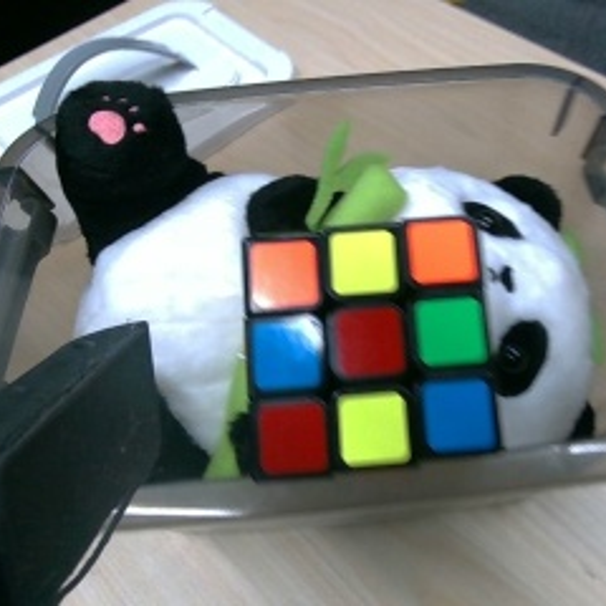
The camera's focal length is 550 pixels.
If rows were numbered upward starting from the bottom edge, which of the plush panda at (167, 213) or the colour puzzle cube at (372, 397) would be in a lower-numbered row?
The colour puzzle cube.
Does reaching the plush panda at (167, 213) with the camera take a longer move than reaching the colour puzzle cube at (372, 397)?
Yes.
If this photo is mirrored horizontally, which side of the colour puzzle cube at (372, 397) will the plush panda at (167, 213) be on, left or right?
Right.
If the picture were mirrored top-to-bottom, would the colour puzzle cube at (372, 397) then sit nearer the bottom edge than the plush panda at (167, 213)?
No.
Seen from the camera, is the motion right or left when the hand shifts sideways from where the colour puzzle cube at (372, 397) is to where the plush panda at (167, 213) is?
Left.
